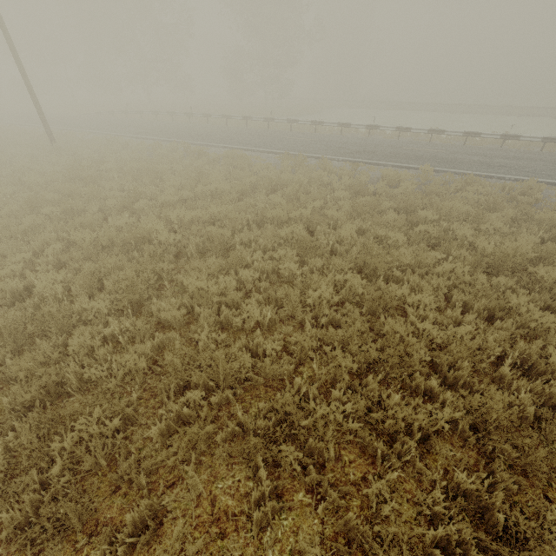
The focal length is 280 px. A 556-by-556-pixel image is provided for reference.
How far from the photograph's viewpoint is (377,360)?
13.1ft

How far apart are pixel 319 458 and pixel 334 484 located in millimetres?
288

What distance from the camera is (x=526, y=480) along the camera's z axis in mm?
3098

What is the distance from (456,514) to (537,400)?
2051 mm

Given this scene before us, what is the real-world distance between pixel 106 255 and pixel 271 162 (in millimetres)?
10070

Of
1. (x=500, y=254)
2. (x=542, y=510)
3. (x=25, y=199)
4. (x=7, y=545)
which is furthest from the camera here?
(x=25, y=199)

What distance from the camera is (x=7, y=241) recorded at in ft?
22.3

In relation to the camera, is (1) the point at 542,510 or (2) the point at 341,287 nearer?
(1) the point at 542,510

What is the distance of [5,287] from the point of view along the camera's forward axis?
5266 millimetres

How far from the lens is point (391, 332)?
4.28 metres

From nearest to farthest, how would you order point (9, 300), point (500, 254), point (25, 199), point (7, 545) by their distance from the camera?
1. point (7, 545)
2. point (9, 300)
3. point (500, 254)
4. point (25, 199)

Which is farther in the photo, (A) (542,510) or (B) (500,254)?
(B) (500,254)

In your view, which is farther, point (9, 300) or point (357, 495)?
point (9, 300)

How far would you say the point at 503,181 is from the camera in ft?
38.2

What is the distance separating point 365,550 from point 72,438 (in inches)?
126

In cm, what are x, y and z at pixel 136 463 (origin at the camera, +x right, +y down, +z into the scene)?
(-155, 204, 305)

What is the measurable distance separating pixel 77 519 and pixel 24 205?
32.1ft

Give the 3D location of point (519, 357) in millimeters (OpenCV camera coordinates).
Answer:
(3753, 1233, 4312)

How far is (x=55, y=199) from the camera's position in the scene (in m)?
9.11

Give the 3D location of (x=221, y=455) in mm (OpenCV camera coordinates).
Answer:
(-670, 2093, 3275)

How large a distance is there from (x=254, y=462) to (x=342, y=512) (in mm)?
1023

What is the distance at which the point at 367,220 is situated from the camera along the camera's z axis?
7.88 meters

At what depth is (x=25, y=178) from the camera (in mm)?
10047
